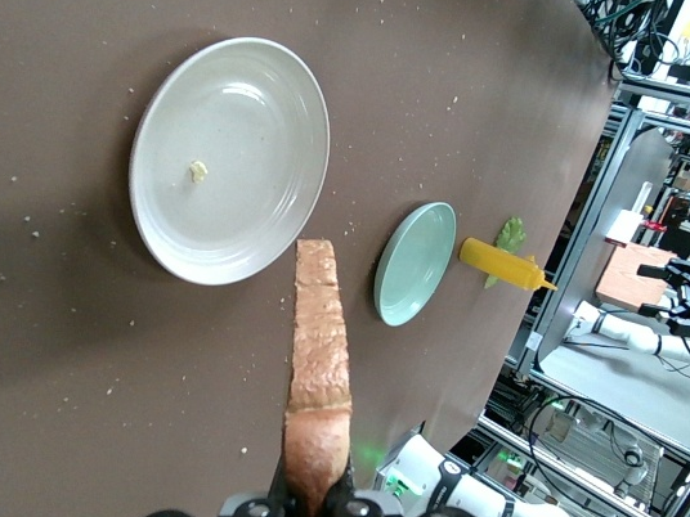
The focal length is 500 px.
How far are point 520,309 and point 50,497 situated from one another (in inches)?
55.63

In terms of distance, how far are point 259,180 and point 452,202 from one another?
44.5 centimetres

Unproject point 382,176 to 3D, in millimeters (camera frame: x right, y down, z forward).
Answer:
(46, -99, 615)

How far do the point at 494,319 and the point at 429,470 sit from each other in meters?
0.472

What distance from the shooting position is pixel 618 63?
124.7cm

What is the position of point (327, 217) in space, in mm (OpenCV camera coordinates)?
(-19, -45, 559)

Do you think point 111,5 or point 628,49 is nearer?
point 111,5

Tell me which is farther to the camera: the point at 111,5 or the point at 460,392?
the point at 460,392

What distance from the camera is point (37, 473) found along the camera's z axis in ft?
1.264

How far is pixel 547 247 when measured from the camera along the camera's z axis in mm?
1506

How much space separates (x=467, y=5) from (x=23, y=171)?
527mm

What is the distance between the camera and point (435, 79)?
0.620m

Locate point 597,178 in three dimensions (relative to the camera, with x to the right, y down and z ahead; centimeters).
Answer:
(101.9, -32.3, 200.8)

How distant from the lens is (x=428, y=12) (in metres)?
0.553

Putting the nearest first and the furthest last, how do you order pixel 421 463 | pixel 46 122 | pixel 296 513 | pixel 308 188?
pixel 296 513
pixel 46 122
pixel 308 188
pixel 421 463

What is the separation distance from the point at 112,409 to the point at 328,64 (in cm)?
36.1

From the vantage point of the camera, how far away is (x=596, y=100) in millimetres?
1278

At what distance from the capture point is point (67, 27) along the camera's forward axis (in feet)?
0.946

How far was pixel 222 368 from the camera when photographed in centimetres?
51.4

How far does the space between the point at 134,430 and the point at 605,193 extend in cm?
203.4

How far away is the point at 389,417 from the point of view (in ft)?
3.244

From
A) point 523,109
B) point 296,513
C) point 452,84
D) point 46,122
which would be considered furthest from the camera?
point 523,109
